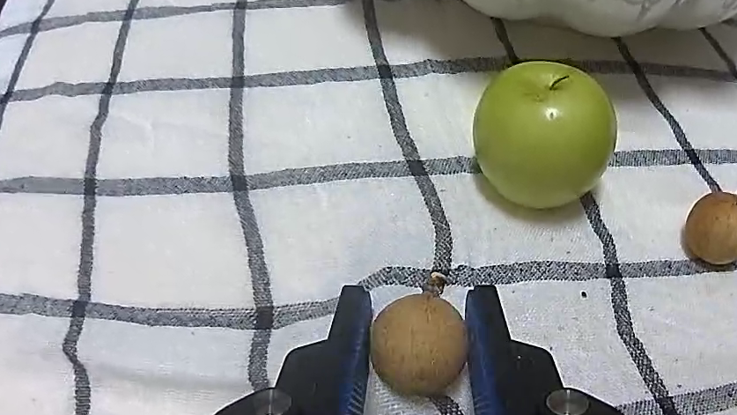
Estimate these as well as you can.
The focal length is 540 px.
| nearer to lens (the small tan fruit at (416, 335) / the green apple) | small tan fruit |
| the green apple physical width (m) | 0.046 |
